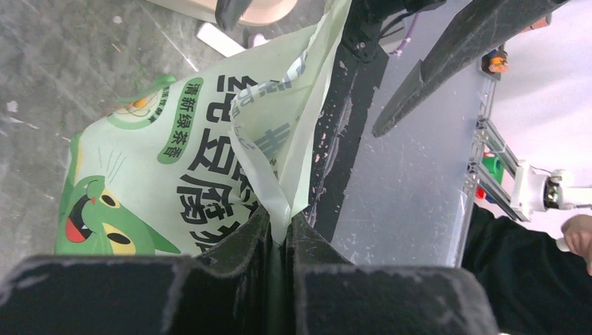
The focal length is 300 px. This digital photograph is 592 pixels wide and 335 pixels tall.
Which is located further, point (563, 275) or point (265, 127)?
point (563, 275)

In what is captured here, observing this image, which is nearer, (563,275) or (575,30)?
(563,275)

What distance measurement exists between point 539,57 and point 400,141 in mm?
1005

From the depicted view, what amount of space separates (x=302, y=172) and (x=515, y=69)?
4.802 ft

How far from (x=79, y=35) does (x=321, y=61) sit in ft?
0.778

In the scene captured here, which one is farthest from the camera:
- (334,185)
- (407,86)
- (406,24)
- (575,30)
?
(575,30)

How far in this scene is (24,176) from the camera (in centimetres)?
23.8

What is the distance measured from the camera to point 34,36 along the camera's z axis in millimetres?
239

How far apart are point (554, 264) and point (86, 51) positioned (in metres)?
1.107

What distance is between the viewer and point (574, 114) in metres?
1.399

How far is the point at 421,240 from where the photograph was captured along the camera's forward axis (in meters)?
0.605

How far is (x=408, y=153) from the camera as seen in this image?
1.857 ft

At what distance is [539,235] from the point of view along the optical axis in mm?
886

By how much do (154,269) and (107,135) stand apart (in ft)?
0.516

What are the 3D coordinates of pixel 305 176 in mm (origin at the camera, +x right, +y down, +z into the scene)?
(4, 4, 132)

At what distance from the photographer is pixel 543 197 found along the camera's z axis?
86.2 cm

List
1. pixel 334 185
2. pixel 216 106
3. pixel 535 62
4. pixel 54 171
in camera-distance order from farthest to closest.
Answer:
1. pixel 535 62
2. pixel 334 185
3. pixel 54 171
4. pixel 216 106

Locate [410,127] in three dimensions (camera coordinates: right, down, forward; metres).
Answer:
(0.216, -0.076, 0.568)

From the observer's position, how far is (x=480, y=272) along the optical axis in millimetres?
892

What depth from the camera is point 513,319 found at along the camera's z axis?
2.705ft

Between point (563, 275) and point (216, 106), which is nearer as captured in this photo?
point (216, 106)

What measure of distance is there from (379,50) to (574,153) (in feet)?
6.038

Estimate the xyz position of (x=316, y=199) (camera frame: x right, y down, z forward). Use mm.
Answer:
(28, 45, 423)
